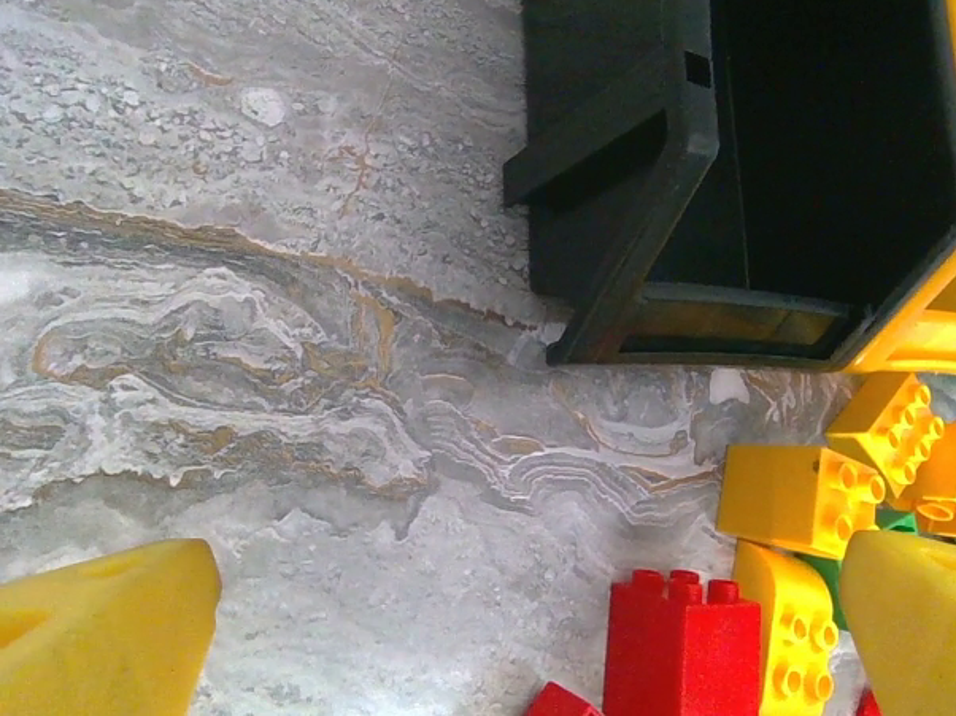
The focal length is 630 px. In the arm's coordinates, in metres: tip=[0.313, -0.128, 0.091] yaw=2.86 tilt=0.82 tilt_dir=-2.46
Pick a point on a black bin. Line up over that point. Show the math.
Black bin: pixel (763, 145)
Where the gripper would land: (366, 524)
Offset right in the picture: about 0.145 m
Offset up in the picture: about 0.136 m
Picture right, in the arm's axes = (cos(yaw), sin(yaw)) = (cos(2.86), sin(2.86)) = (-0.961, 0.278)
Picture up, in the arm's axes = (-sin(yaw), cos(yaw)) = (-0.278, -0.961)
Move = offset right * picture right + offset up * picture up = 0.145 * (-0.961, 0.278) + 0.136 * (-0.278, -0.961) = (-0.177, -0.090) m
Goal = tip + move = (0.313, -0.128) + (-0.177, -0.090) = (0.136, -0.218) m
Length of the move = sqrt((-0.177)^2 + (-0.090)^2) = 0.199 m
Already lined up (within 0.02 m)? 0.199 >= 0.02, so no
